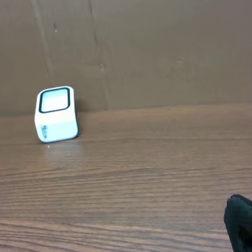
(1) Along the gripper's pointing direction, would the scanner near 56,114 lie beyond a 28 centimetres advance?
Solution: Yes
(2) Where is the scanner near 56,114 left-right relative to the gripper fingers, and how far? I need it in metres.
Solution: Roughly 0.121 metres to the left for the scanner near 56,114.
